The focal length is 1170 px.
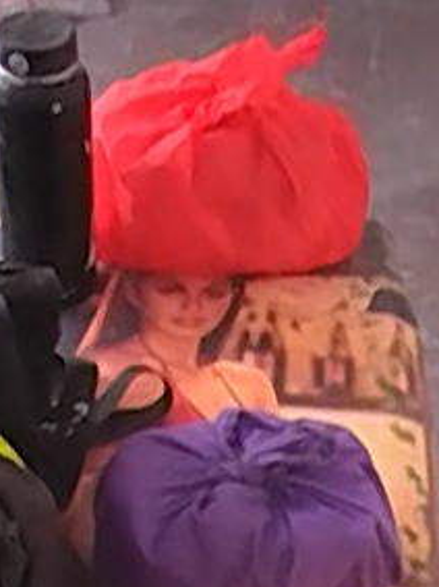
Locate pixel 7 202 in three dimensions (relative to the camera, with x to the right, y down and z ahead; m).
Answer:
(-0.210, -0.089, 1.184)

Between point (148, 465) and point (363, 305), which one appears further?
point (363, 305)

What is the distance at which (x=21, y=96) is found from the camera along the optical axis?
43.56 inches

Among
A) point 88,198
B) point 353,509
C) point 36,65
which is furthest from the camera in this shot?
point 88,198

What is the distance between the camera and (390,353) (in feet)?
4.003

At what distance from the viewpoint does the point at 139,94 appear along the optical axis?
127.5 cm

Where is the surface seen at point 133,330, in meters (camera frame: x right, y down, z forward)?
(-0.091, 0.040, 1.248)

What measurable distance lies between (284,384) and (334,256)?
0.196m

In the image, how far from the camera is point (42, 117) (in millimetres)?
1134

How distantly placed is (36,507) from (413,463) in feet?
1.339

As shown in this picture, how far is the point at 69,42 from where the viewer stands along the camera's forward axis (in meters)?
1.108

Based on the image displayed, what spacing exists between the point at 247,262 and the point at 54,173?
0.230 m

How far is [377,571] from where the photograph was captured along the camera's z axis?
0.909 meters

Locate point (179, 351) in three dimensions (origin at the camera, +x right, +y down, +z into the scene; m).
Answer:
(-0.042, 0.060, 1.219)

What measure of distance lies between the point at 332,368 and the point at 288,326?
0.077 m

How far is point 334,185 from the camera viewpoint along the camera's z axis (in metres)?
1.268

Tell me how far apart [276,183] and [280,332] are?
154 millimetres

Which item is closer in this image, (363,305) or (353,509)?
(353,509)

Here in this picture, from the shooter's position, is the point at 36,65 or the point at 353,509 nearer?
the point at 353,509

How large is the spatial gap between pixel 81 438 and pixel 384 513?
1.055 ft

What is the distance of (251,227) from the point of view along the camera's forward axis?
4.088 feet

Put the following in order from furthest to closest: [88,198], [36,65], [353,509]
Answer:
[88,198]
[36,65]
[353,509]

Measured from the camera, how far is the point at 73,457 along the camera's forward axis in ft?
3.532
